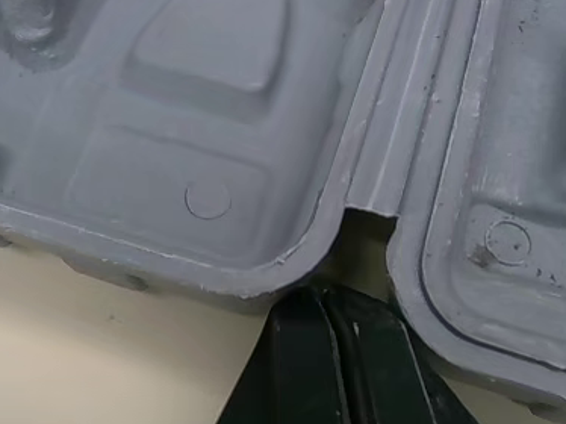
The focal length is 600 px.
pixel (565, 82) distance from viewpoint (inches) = 4.4
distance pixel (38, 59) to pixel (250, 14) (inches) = 1.7
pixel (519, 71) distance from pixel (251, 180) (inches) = 2.1
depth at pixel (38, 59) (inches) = 4.5
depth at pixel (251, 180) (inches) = 4.1
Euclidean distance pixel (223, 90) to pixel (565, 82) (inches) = 2.5
